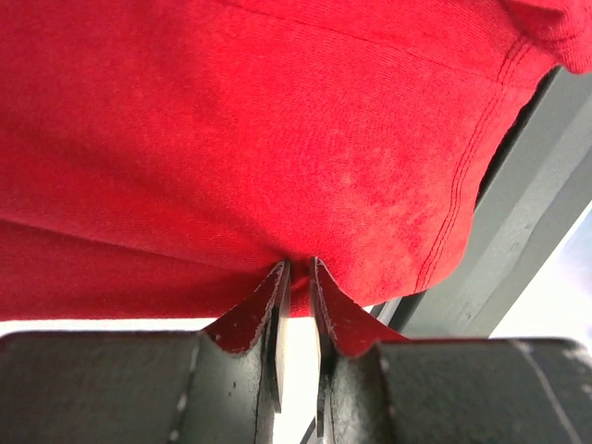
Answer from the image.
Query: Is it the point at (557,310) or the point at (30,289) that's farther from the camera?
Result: the point at (557,310)
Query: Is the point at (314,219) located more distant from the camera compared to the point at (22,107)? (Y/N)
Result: Y
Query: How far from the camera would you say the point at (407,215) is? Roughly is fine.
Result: 6 inches
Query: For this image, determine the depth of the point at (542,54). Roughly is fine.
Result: 5 inches
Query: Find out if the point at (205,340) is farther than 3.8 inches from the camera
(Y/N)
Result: N
